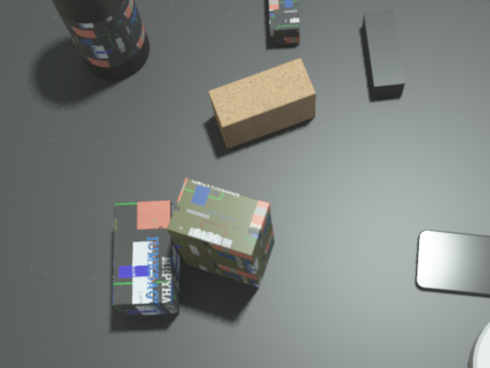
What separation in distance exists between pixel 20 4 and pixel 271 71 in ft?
1.224

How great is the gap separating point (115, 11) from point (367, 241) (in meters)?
0.398

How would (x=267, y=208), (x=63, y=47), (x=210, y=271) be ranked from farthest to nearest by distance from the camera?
(x=63, y=47)
(x=210, y=271)
(x=267, y=208)

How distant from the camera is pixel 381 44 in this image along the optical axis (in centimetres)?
111.9

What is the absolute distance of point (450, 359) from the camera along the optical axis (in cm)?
103.4

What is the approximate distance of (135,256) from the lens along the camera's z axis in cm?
101.8

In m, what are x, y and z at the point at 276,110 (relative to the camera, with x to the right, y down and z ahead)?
(0.038, -0.086, 1.070)

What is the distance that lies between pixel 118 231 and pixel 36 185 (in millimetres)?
163

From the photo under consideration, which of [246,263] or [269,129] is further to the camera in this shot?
[269,129]

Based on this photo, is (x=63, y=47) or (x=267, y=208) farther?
(x=63, y=47)

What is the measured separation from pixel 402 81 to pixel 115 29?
349mm

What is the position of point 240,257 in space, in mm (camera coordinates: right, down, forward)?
(-4, 76, 939)

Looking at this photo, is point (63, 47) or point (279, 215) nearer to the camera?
point (279, 215)

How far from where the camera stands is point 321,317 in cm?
105.8

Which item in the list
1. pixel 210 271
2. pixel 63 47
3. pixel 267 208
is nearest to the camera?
pixel 267 208

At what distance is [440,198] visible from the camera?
1092 mm

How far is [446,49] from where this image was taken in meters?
1.151

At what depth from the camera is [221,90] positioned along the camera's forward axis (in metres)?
1.072

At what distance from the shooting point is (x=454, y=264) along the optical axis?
1.058m

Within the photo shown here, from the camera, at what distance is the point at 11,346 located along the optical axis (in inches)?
42.16

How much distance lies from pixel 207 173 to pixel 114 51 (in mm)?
186

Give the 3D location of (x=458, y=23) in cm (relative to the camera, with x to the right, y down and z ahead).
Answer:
(27.4, -20.6, 116.0)

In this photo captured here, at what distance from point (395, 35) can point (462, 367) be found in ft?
1.336
